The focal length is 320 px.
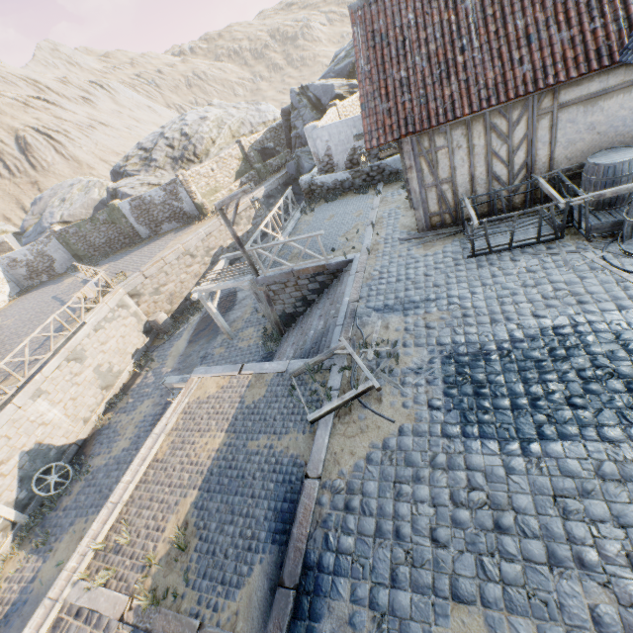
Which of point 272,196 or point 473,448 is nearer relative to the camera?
point 473,448

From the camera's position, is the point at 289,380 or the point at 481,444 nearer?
the point at 481,444

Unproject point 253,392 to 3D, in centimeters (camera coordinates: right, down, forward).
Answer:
(-148, 178, 745)

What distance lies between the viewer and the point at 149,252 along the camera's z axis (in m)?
21.3

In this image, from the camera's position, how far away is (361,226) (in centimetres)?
1212

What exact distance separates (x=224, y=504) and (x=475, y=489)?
4.10 meters

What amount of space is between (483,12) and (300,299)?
30.9ft

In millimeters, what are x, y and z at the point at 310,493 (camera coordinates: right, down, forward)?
(-103, 2833, 5078)

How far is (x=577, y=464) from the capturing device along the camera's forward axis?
4.14 metres

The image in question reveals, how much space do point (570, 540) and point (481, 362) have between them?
2776 mm

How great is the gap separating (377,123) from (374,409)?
24.4 feet

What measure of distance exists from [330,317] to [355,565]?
5863 mm

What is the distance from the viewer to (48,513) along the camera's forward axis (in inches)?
444

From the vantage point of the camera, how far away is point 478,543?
391 centimetres

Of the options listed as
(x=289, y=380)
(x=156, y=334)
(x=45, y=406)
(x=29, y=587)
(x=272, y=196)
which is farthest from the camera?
(x=272, y=196)

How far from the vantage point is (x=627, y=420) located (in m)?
4.30

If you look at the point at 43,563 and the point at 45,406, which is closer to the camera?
the point at 43,563

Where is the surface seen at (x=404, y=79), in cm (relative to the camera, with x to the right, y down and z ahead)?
(229, -619, 827)

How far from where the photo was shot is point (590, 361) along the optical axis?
5.09m

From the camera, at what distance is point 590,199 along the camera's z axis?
6523 mm

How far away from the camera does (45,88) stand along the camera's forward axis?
6391 centimetres

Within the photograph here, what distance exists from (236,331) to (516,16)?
1449cm

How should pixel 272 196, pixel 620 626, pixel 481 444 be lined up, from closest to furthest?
pixel 620 626 → pixel 481 444 → pixel 272 196
